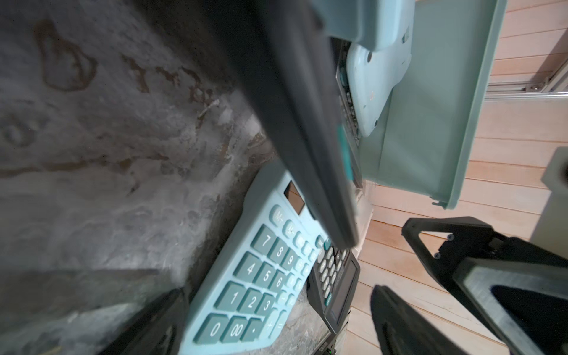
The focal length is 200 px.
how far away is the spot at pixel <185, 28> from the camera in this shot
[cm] 8.2 centimeters
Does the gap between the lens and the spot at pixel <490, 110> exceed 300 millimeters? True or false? true
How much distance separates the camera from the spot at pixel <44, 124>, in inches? 2.2 inches
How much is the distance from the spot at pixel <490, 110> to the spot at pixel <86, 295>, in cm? 92.5 centimeters
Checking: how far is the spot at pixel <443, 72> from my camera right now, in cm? 23.3 centimeters
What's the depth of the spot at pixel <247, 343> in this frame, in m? 0.125 meters
